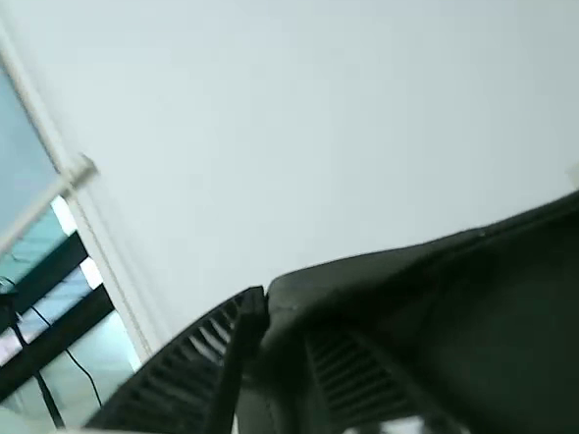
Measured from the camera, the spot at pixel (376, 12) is 0.461 m away.
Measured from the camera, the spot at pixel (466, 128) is 0.428 m away.
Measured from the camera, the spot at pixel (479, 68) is 0.428 m away.
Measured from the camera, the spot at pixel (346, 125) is 0.463 m away.
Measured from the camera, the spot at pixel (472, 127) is 0.426 m away.
